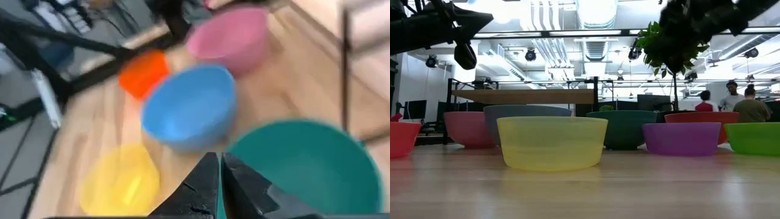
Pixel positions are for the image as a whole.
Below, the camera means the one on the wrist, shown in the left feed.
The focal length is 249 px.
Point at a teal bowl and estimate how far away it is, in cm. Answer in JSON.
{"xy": [308, 166], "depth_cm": 27.5}
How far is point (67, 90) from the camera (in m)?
0.669
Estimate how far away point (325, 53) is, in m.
0.408
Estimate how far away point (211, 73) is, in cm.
39.2
